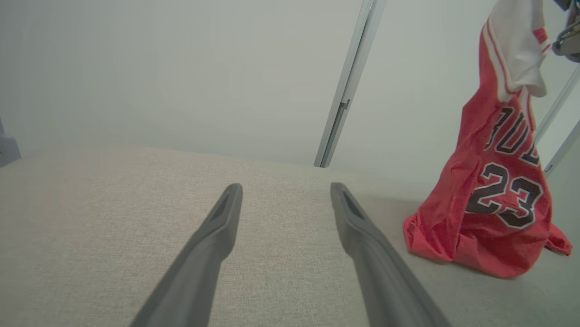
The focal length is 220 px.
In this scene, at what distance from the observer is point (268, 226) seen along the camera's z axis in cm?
28.5

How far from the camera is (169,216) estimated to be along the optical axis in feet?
0.855

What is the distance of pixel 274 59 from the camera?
0.637 meters

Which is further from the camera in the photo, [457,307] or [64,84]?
[64,84]

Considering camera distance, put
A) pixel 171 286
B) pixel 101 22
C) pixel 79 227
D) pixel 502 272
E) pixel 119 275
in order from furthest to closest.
pixel 101 22
pixel 502 272
pixel 79 227
pixel 119 275
pixel 171 286

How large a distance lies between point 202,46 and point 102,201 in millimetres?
492

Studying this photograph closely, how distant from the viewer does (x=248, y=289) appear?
0.685ft

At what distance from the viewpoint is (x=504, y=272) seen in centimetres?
29.3

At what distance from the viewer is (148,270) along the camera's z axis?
7.94 inches

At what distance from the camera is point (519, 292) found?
0.285m

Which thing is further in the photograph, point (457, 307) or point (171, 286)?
point (457, 307)

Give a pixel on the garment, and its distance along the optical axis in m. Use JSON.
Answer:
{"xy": [494, 181], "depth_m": 0.272}

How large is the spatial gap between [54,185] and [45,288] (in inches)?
6.53

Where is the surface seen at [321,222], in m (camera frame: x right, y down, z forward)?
(0.045, 0.069, 0.314)

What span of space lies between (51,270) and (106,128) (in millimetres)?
587

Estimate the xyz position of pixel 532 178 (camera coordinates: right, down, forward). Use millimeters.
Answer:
(298, 6, 258)

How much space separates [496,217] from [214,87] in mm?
675

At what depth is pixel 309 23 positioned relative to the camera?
61.3 cm
